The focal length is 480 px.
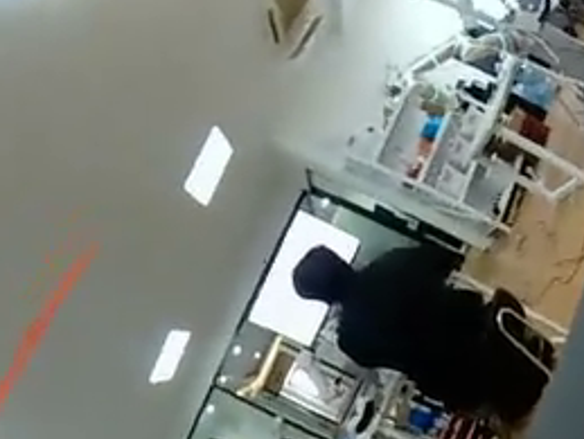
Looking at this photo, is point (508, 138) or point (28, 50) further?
point (508, 138)

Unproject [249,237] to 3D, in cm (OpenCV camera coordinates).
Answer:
(-50.7, 21.1, 566.6)

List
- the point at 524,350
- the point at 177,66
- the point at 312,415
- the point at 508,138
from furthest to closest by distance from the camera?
the point at 312,415, the point at 177,66, the point at 508,138, the point at 524,350

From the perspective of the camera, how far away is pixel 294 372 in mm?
5952

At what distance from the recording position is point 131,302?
11.835 ft

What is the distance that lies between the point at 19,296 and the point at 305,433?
14.853 feet

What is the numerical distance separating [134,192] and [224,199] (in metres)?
1.53

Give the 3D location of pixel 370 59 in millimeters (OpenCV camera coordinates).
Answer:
(871, -1846, 5134)

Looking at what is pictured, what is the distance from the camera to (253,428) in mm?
5855

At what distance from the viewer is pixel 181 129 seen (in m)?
3.34

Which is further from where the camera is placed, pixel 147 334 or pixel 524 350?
pixel 147 334

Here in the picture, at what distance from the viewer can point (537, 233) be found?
10.748 ft

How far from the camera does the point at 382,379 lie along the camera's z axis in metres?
1.89

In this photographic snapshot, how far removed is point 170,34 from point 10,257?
5.167 ft

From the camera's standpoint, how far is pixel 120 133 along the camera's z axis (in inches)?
105.71

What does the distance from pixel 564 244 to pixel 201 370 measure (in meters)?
4.77

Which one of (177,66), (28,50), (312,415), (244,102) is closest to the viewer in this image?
(28,50)

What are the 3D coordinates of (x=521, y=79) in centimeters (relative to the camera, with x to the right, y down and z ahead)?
(250.3, -170.1, 473.8)

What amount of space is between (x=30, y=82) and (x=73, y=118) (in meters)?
0.40

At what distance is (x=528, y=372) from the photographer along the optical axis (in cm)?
126.1

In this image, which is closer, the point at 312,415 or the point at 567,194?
the point at 567,194

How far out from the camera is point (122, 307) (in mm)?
3500

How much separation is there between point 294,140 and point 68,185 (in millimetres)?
3059
